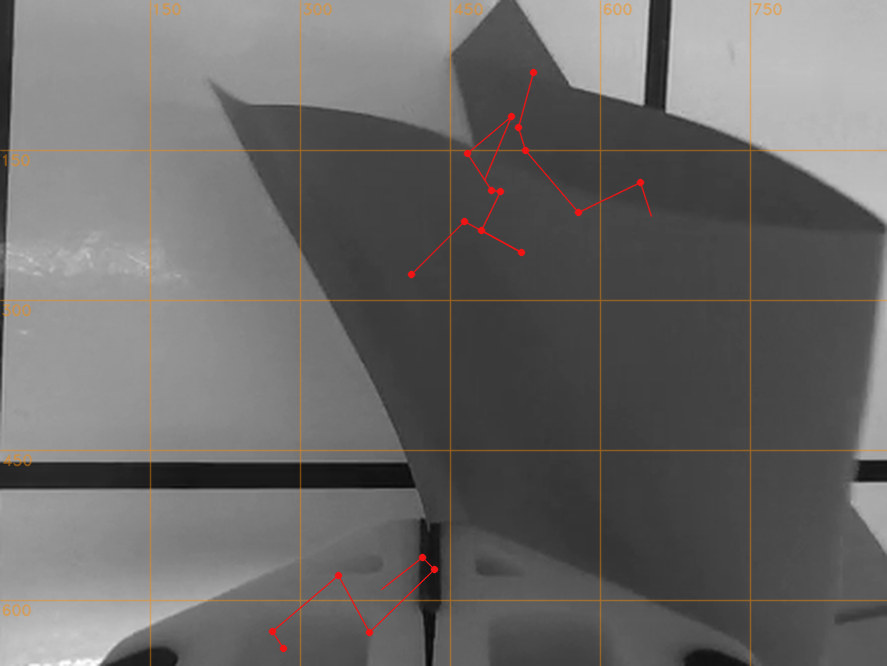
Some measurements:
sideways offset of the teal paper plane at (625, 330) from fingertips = 3.2 cm to the right
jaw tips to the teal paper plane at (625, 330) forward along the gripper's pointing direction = 4.3 cm
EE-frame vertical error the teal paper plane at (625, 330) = 0.6 cm up
